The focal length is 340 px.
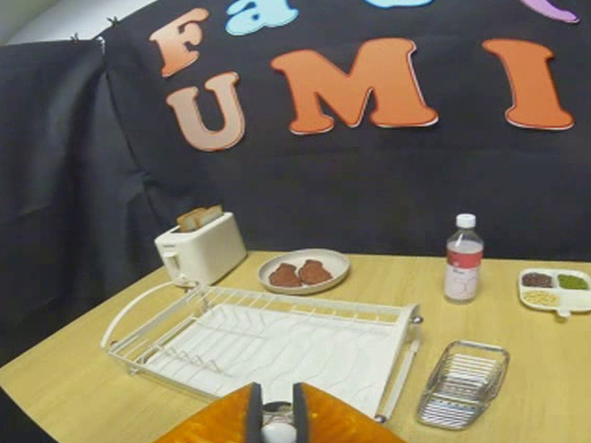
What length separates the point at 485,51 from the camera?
53.3 centimetres

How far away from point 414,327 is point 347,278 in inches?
10.23

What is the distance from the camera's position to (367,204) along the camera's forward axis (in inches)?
31.51

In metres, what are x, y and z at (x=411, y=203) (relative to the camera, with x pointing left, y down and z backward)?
(-0.261, -0.052, -0.748)

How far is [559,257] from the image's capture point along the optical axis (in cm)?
60.6

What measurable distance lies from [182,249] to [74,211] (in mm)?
582

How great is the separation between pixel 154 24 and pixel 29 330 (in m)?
1.194

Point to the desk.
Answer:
(572, 402)

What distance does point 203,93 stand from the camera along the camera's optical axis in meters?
0.885

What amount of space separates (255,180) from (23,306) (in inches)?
34.08

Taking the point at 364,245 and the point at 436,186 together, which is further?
the point at 364,245

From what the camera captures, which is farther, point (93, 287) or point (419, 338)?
point (93, 287)

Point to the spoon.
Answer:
(278,434)

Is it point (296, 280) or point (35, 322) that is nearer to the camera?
point (296, 280)

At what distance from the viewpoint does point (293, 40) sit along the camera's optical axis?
0.705 meters

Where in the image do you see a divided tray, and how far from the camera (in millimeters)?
[559,290], 478 millimeters

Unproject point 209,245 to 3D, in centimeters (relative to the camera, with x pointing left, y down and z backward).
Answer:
(19.6, 6.0, -76.2)

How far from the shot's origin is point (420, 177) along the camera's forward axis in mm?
716

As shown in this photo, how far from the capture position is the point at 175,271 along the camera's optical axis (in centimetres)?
75.2

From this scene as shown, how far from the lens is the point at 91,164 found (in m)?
1.045

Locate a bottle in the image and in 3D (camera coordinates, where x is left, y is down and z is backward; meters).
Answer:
(463,259), at (-0.269, 0.060, -0.499)

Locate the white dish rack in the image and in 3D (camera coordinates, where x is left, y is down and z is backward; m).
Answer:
(268,350), at (0.040, 0.232, -0.504)

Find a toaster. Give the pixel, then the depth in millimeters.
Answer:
(200,247), 735 millimeters
